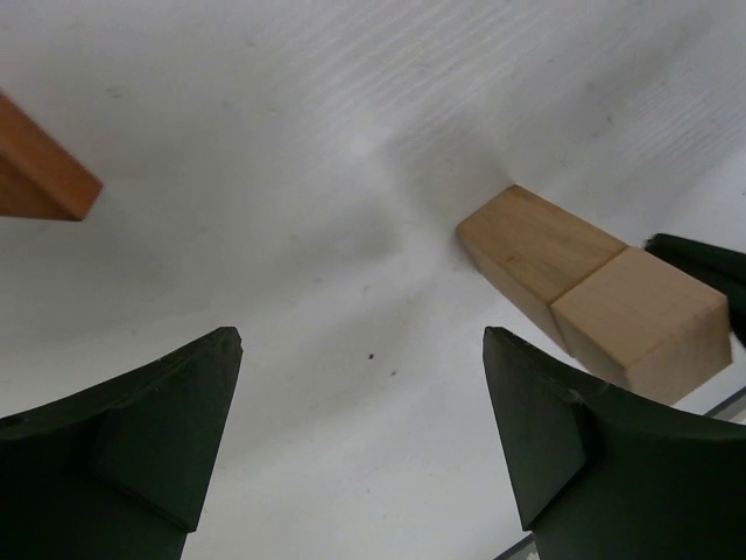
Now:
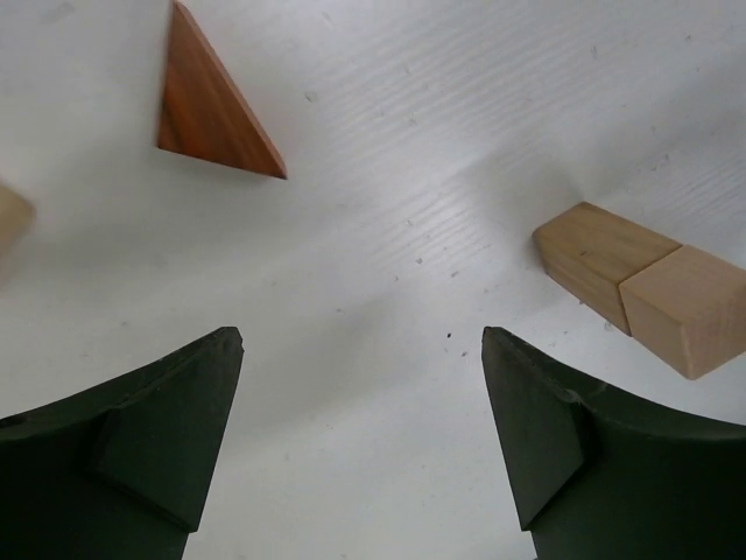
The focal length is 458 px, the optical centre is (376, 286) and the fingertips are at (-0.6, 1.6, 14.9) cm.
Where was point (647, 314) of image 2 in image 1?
[590, 350]
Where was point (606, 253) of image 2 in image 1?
[537, 259]
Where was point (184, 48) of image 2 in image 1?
out of view
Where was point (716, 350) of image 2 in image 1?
[672, 390]
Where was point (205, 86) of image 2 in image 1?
out of view
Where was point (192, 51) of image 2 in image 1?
out of view
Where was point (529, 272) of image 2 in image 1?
[458, 274]
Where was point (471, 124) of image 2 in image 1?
[355, 104]
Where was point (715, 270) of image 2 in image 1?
[673, 285]
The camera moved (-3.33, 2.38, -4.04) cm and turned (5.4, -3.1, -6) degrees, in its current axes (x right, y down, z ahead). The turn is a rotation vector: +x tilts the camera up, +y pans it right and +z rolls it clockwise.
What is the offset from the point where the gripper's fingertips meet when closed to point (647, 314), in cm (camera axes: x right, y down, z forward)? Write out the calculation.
Match in image 1: (590, 350)
Lens distortion: small
With the camera's turn undone = (590, 350) rotated by (-5.4, 3.1, 6) degrees = (615, 422)
Shift in y = 422 − 314 = 108 px
Pixels from centre = 422 − 286 = 136 px
Depth = (focal length × move down − pixels from centre × move ahead) / shift = (458 × 2.38 − 136 × (-4.04)) / 108 = (1090.04 − (-549.44)) / 108 = 1639.48 / 108 = 15.2 cm
Right of the camera = (x − centre x) × depth / focal length = (647 − 376) × 15.2 / 458 = 9.0 cm
Down from the camera = (y − centre y) × depth / focal length = (314 − 286) × 15.2 / 458 = 0.9 cm
Offset = (right, down, depth) − fingertips = (9.0, 0.9, 15.2) − (-0.6, 1.6, 14.9) = (9.6, -0.7, 0.3) cm
Between the fingers? no
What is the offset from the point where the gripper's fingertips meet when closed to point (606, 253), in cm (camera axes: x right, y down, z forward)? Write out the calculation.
Match in image 1: (537, 259)
Lens distortion: small
With the camera's turn undone = (537, 259) rotated by (-5.4, 3.1, 6) degrees = (565, 321)
Shift in y = 321 − 253 = 68 px
Pixels from centre = 321 − 286 = 35 px
Depth = (focal length × move down − pixels from centre × move ahead) / shift = (458 × 2.38 − 35 × (-4.04)) / 68 = (1090.04 − (-141.4)) / 68 = 1231.44 / 68 = 18.1 cm
Right of the camera = (x − centre x) × depth / focal length = (606 − 376) × 18.1 / 458 = 9.1 cm
Down from the camera = (y − centre y) × depth / focal length = (253 − 286) × 18.1 / 458 = -1.3 cm
Offset = (right, down, depth) − fingertips = (9.1, -1.3, 18.1) − (-0.6, 1.6, 14.9) = (9.7, -2.9, 3.2) cm
Between the fingers? no
